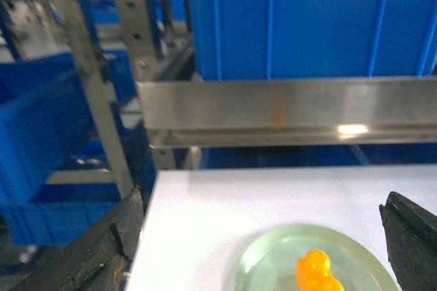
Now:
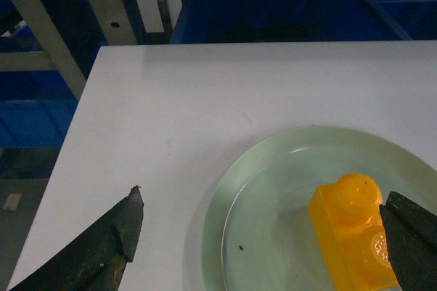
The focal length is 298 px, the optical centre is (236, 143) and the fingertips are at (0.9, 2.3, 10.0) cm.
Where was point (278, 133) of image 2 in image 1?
[275, 229]
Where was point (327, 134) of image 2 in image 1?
[304, 229]
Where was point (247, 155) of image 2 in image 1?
[257, 243]
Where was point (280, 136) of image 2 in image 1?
[276, 230]
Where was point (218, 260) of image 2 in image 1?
out of view
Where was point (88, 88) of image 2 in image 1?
[153, 198]
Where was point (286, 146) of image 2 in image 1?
[279, 237]
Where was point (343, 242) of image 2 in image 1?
[312, 289]
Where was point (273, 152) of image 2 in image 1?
[272, 241]
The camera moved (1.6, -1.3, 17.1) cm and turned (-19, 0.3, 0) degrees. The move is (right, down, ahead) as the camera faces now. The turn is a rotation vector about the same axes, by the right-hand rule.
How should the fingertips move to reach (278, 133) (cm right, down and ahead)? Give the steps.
Same point in image 1: (275, 229)
Lens distortion: small
Corrected for the turn = (275, 229) rotated by (19, -0.3, 0) degrees = (272, 128)
Disparity in x = 272 - 278 = -6 px, too small to triangulate
Depth by eye ≈ 24.2 cm
Right of the camera = (x - centre x) · depth / focal length = (278 - 236) · 24.2 / 298 = 3.4 cm
Down from the camera = (y - centre y) · depth / focal length = (133 - 143) · 24.2 / 298 = -0.8 cm
From the fingertips = (right, down, depth) - fingertips = (3.4, -0.8, 24.2) - (0.9, 2.3, 10.0) = (2.5, -3.1, 14.2) cm
If I closed now, would that point be between the fingertips? no
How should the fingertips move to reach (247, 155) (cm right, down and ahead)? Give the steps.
Same point in image 1: (257, 243)
Lens distortion: small, but the point shifts too little to triangulate reliably
Depth by eye ≈ 23.2 cm
Right of the camera = (x - centre x) · depth / focal length = (247 - 236) · 23.2 / 298 = 0.9 cm
Down from the camera = (y - centre y) · depth / focal length = (155 - 143) · 23.2 / 298 = 0.9 cm
From the fingertips = (right, down, depth) - fingertips = (0.9, 0.9, 23.2) - (0.9, 2.3, 10.0) = (0.0, -1.4, 13.2) cm
If I closed now, would that point be between the fingertips? no
